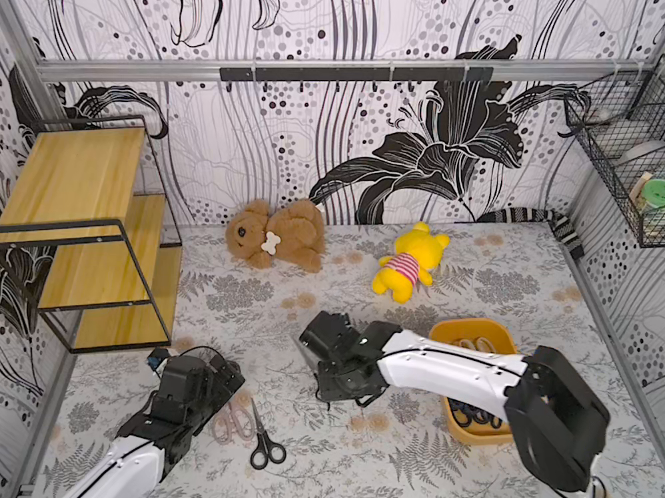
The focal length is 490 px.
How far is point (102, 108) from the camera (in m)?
1.02
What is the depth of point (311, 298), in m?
1.10
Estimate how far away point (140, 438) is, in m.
0.61
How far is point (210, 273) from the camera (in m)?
1.15
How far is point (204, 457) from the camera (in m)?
0.88
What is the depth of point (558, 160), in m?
1.14
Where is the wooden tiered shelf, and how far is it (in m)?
(96, 194), 0.808 m
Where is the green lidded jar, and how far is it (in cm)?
(659, 192), 81.2 cm
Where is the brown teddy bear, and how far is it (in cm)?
(294, 237), 108.0 cm
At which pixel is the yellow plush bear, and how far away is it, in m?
(418, 253), 1.093 m
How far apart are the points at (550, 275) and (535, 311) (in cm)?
12.2
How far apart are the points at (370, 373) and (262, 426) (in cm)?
34.3
